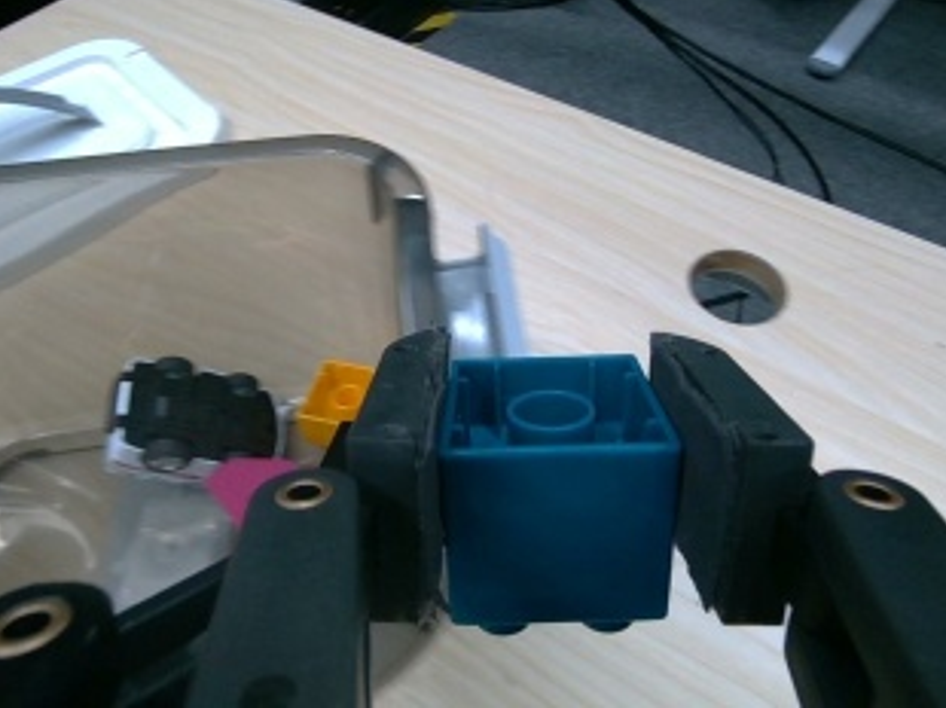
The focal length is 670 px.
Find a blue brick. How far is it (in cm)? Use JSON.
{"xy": [559, 440], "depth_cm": 8.7}
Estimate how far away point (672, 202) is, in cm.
37.6
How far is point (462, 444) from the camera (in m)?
0.089
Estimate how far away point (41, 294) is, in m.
0.251
